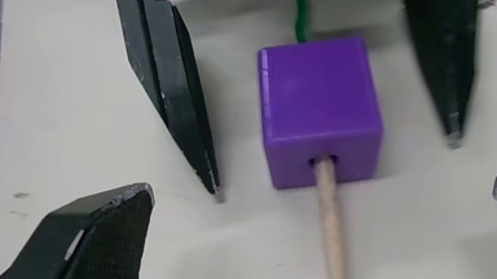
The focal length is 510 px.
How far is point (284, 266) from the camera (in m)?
0.128
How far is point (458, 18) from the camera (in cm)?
13.3
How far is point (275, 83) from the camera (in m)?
0.128
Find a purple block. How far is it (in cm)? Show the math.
Position in the image: (319, 111)
Endpoints: (261, 119), (377, 105)
Size in the image = sqrt((377 - 261)^2 + (119 - 105)^2) = 117 px
Actual size: about 2.8 cm
Distance = focal length * actual size / size in the image = 510 * 2.8 / 117 = 12.2 cm
